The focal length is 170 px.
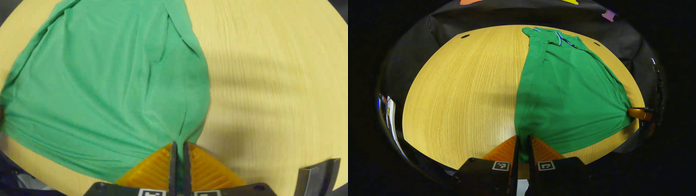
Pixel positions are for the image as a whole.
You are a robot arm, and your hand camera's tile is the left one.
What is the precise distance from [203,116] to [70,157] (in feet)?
0.515

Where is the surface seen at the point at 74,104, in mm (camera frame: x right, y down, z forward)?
(-119, 11, 178)

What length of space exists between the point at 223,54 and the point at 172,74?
0.219 ft

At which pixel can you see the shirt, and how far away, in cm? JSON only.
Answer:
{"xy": [114, 61], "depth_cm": 19.7}

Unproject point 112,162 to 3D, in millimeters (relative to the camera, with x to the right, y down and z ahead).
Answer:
(-63, 75, 153)

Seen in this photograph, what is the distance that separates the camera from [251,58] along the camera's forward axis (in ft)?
0.595

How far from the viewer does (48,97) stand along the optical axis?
18.2 cm

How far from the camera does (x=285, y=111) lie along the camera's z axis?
155 millimetres

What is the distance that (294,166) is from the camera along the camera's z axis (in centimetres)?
13.2

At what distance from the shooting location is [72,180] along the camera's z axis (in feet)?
0.497

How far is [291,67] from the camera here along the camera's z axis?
17.2cm

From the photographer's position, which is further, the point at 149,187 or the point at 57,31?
the point at 57,31

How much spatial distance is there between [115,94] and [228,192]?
156mm

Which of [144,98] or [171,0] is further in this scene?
[171,0]

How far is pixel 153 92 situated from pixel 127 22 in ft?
0.445

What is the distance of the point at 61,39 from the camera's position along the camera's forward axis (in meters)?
0.216

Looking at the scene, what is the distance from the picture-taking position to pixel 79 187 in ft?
0.485

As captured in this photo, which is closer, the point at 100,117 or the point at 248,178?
the point at 248,178
